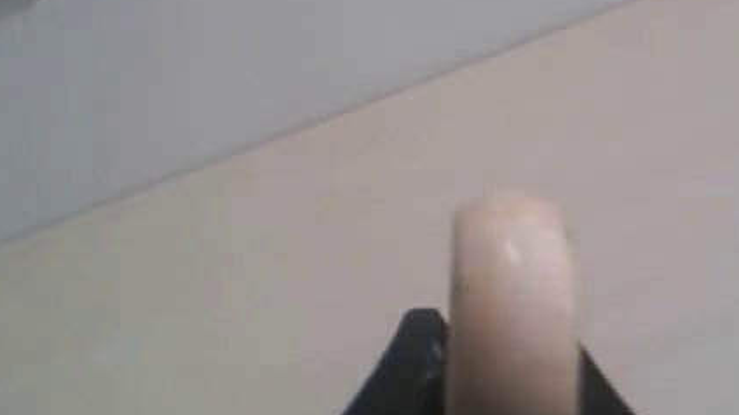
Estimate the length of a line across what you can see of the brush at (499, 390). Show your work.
Physical span ≈ 1.3 cm
Opposite edges: (444, 389), (578, 393)
Apparent span = √((578 − 444)² + (393 − 389)²) = 134 px
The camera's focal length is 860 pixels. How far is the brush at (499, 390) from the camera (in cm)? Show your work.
Distance = focal length × physical span ÷ apparent span = 860 × 1.3 ÷ 134 = 8.3 cm
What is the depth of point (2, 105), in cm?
42.9
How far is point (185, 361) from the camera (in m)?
0.36
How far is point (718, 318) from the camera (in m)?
0.31
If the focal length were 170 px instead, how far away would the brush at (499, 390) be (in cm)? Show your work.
Distance = focal length × physical span ÷ apparent span = 170 × 1.3 ÷ 134 = 1.6 cm
